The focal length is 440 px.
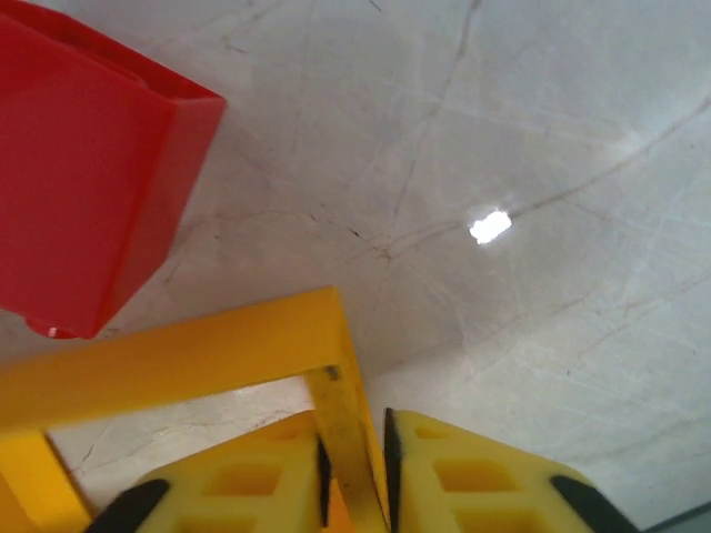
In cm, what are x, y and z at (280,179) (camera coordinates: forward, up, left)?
(8.9, 1.8, 1.4)

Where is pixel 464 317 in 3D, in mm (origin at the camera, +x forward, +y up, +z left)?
(103, -12, -27)

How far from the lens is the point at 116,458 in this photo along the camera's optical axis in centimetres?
11.2

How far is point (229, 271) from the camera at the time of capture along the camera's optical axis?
0.313ft

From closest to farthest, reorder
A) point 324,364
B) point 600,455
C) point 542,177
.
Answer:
point 324,364
point 542,177
point 600,455

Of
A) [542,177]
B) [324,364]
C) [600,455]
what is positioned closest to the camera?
[324,364]

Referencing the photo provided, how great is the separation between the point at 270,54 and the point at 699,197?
0.314 feet

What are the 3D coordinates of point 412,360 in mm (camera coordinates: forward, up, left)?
(106, -23, -15)

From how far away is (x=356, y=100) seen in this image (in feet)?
0.275

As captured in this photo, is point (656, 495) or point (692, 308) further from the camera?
point (656, 495)

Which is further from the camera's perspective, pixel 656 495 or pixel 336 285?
pixel 656 495

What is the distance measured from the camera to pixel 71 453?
0.111 m

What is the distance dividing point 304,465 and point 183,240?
2.06 inches

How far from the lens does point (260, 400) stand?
0.355 feet

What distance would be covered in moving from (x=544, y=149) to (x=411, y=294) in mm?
42

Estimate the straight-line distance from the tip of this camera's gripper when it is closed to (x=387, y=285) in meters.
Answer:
0.032

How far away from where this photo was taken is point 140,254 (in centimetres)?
7.1

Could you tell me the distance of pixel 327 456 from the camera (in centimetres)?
8.1

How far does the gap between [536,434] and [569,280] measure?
46 mm

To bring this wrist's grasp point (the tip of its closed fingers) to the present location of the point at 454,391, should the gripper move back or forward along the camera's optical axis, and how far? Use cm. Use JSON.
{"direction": "forward", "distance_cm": 1.8}

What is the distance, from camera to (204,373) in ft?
0.238

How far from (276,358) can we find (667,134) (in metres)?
0.090

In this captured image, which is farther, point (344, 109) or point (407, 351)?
point (407, 351)

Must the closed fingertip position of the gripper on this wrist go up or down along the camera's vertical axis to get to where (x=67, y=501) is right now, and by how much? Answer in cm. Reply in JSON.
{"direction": "down", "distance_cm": 2.6}

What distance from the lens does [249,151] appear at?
86mm

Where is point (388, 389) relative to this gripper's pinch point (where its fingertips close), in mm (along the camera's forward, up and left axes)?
(16, 5, -8)

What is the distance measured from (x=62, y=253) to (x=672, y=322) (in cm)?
12.9
